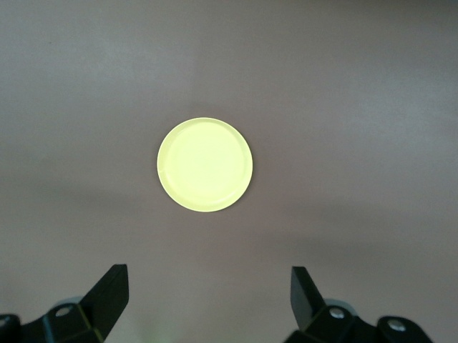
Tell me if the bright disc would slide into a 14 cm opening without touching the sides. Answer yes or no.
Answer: No
